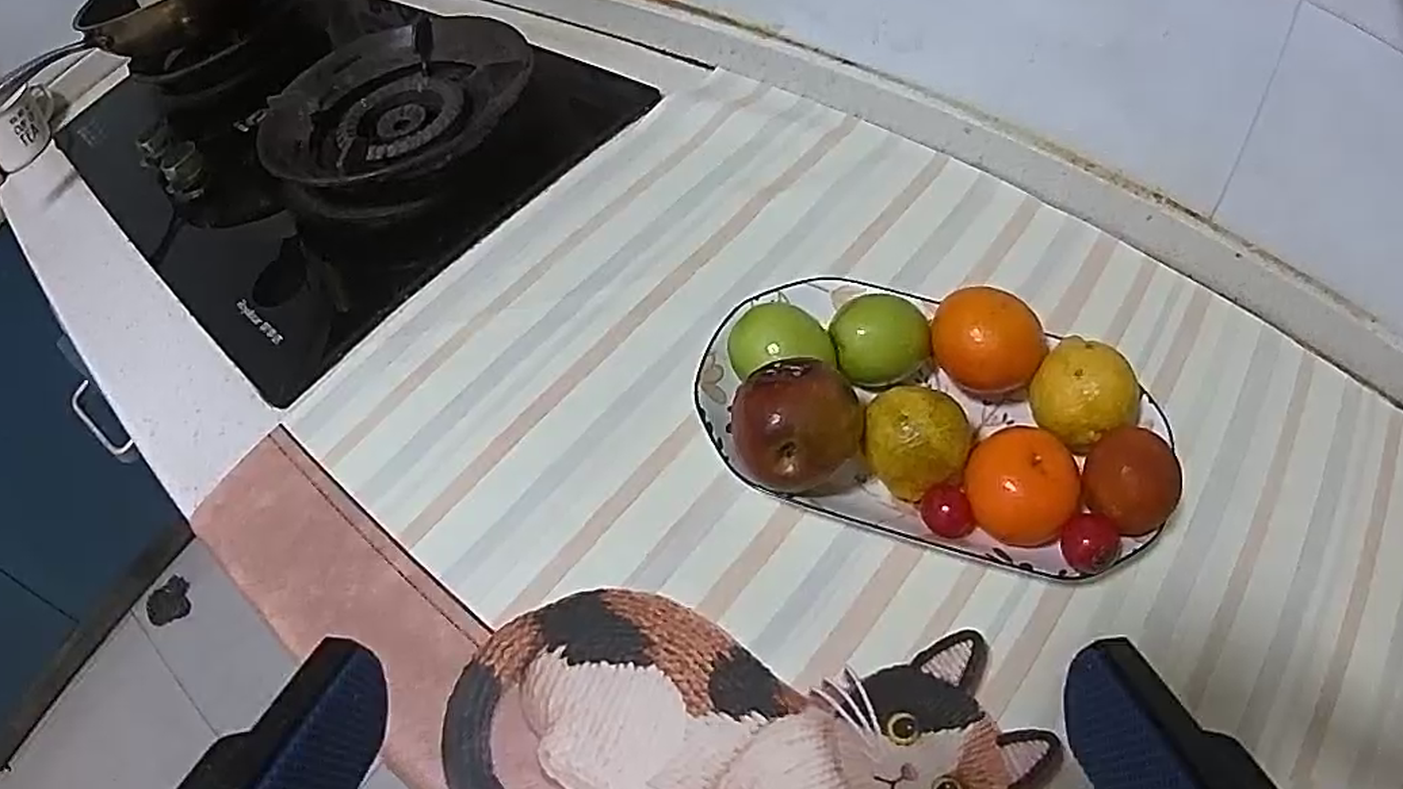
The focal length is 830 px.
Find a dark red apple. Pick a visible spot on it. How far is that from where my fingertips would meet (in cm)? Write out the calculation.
Where the fingertips would meet: at (719, 617), depth ≈ 13.1 cm
Dark red apple: at (794, 418), depth ≈ 38.9 cm
Ahead = object depth - fingertip depth = 38.9 - 13.1 = 25.8 cm
Right of the fingertips ≈ 3.4 cm
Down from the fingertips ≈ -2.6 cm
Straight-line distance = √(ahead² + right² + down²) = √(25.8² + 3.4² + (-2.6)²) = 26.2 cm
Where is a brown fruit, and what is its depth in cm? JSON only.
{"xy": [1132, 474], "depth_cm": 36.9}
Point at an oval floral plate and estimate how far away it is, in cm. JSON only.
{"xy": [853, 498], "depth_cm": 42.9}
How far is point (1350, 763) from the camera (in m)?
0.33
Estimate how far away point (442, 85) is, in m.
0.65
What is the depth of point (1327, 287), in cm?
45.9
